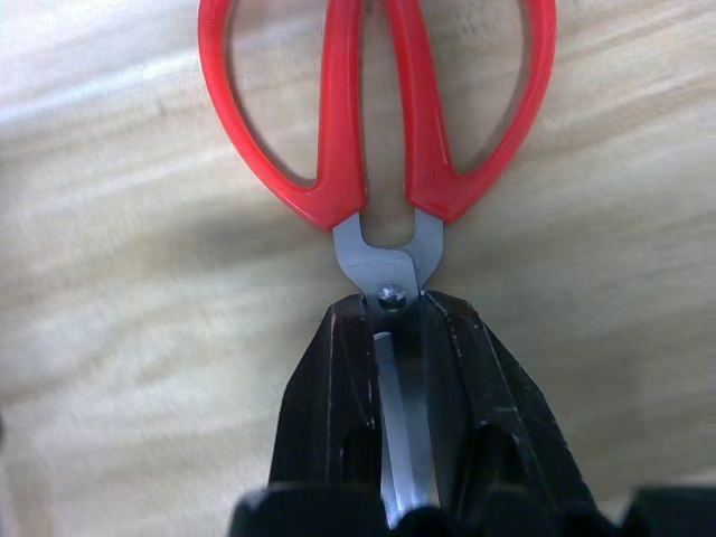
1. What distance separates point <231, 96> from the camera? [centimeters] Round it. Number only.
11
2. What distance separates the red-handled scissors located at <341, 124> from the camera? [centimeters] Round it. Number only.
11
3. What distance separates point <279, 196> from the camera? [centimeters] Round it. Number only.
11
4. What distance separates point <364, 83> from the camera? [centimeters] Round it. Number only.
11
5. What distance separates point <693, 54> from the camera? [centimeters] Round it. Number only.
11
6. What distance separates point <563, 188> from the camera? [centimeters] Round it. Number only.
11
